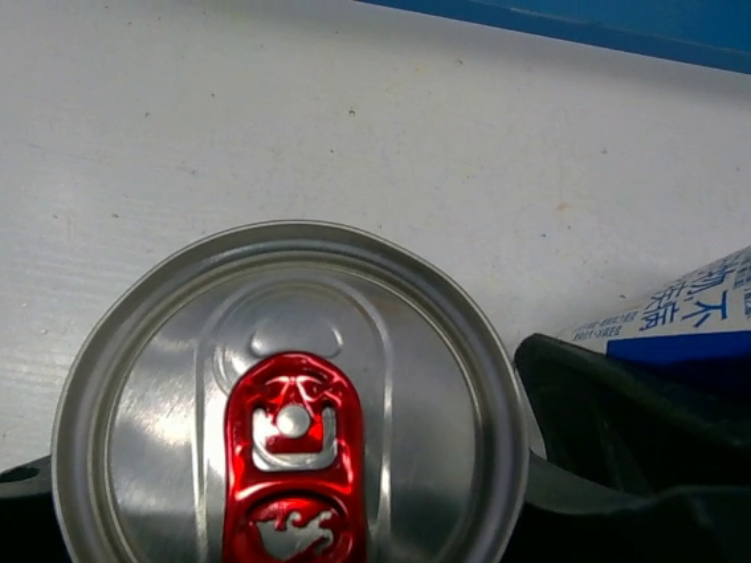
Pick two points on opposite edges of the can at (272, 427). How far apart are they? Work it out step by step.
Actual span ≈ 6.3 cm
Endpoints: (56, 427), (525, 427)
Span in the image = 525 − 56 = 469 px
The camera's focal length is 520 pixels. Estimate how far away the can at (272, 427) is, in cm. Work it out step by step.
Depth = focal length × actual span ÷ span in the image = 520 × 6.3 ÷ 469 = 7.0 cm
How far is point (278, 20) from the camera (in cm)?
24.1
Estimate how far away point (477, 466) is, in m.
0.071
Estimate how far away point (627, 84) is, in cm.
26.3
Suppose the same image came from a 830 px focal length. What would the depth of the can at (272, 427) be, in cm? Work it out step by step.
Depth = focal length × actual span ÷ span in the image = 830 × 6.3 ÷ 469 = 11.1 cm
